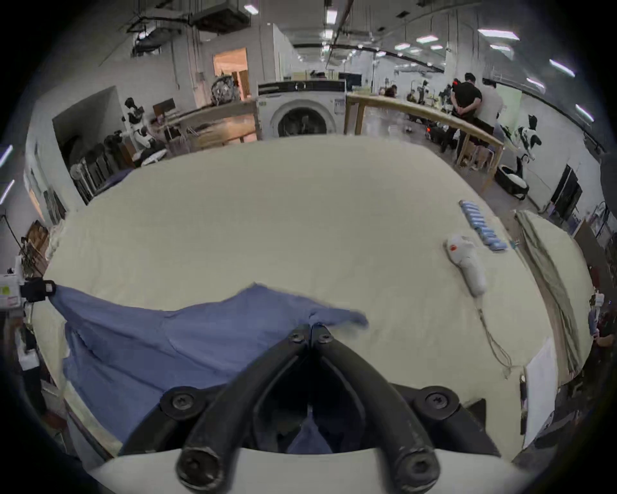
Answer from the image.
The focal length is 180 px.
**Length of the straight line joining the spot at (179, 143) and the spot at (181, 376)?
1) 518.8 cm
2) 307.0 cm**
1)

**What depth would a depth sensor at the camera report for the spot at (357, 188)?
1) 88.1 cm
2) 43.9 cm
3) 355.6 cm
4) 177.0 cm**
2)

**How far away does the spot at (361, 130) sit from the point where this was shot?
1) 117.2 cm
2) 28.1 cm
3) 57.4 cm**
1)

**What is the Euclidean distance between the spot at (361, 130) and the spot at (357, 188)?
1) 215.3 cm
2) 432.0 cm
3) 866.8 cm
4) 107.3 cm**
4)

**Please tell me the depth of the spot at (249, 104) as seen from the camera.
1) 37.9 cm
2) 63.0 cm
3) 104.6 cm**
3)

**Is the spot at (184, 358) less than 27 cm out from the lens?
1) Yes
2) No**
1)

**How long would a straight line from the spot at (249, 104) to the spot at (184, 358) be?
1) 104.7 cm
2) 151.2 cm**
2)

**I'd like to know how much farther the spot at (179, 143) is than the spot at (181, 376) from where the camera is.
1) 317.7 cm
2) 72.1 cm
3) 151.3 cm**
1)

